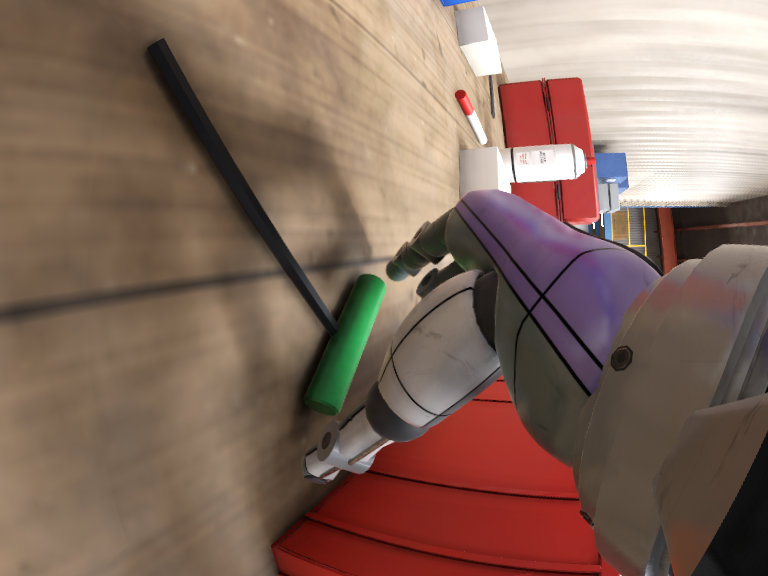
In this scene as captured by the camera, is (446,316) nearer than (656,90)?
Yes

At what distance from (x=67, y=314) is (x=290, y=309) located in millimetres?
99

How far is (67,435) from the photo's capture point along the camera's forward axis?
73 mm

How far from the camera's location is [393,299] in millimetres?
267

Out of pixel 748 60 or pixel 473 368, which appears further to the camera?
pixel 748 60

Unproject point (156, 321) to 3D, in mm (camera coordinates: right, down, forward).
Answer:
(-72, 11, 104)

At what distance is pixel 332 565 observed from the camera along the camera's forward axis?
0.426 ft

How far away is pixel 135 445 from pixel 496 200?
137 millimetres

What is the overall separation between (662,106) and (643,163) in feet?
6.718

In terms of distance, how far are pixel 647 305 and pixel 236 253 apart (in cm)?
13.2

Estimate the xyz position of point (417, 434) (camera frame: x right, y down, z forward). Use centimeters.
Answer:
(1.0, 4.4, 10.9)

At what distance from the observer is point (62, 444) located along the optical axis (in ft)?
0.232

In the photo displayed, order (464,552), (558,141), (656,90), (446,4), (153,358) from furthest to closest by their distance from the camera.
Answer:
(656,90) > (558,141) > (446,4) > (464,552) > (153,358)

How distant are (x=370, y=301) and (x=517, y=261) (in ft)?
0.416

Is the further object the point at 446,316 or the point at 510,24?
the point at 510,24

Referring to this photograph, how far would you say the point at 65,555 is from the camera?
2.42 inches

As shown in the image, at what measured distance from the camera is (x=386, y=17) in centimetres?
26.3

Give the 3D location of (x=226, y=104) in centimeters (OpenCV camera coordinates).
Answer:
(-6.1, -7.2, 12.7)

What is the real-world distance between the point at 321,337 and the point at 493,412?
17.0 centimetres

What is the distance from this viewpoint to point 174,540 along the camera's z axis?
0.098m

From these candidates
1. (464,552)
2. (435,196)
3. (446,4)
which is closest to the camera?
(464,552)

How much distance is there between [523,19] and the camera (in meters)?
1.148

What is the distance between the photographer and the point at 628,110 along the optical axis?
1992mm
